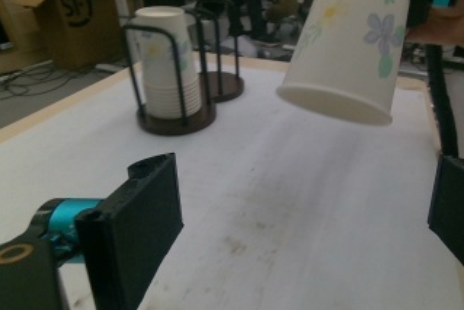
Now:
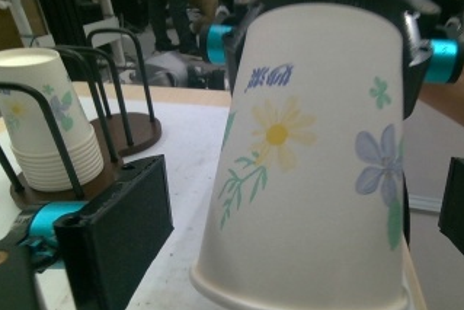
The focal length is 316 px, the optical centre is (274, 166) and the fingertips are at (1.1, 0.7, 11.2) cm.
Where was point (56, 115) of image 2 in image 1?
[178, 55]
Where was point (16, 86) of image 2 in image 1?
[158, 29]
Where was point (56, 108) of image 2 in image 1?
[178, 51]
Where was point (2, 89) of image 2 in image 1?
[147, 32]
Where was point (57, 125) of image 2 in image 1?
[178, 64]
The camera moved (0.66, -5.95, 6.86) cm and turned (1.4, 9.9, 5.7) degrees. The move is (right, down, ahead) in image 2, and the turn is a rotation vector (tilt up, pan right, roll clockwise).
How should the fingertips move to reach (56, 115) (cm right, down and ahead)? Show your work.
Same point in image 1: (178, 55)
Lens distortion: small
Corrected for the turn = (178, 55) rotated by (-1.4, -9.9, -5.7) degrees = (104, 69)
Disparity in x = 104 − 56 = 48 px
Pixels from centre = 104 − 274 = -170 px
Depth = (focal length × move right − pixels from centre × move ahead) ÷ disparity = (316 × 0.66 − (-170) × 6.86) ÷ 48 = (208.56 − (-1166.2)) ÷ 48 = 1374.76 ÷ 48 = 28.6 cm
Right of the camera ≈ -20.1 cm
Down from the camera ≈ -4.7 cm
Offset = (right, down, depth) − fingertips = (-20.1, -4.7, 28.6) − (1.1, 0.7, 11.2) = (-21.2, -5.4, 17.4) cm
Would closing now pinch that exact spot? no
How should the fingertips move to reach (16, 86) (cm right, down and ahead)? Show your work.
Same point in image 1: (158, 29)
Lens distortion: small
Corrected for the turn = (158, 29) rotated by (-1.4, -9.9, -5.7) degrees = (79, 42)
Disparity in x = 79 − 16 = 63 px
Pixels from centre = 79 − 274 = -195 px
Depth = (focal length × move right − pixels from centre × move ahead) ÷ disparity = (316 × 0.66 − (-195) × 6.86) ÷ 63 = (208.56 − (-1337.7)) ÷ 63 = 1546.26 ÷ 63 = 24.5 cm
Right of the camera ≈ -20.2 cm
Down from the camera ≈ -6.3 cm
Offset = (right, down, depth) − fingertips = (-20.2, -6.3, 24.5) − (1.1, 0.7, 11.2) = (-21.3, -7.0, 13.3) cm
Would closing now pinch that exact spot? no
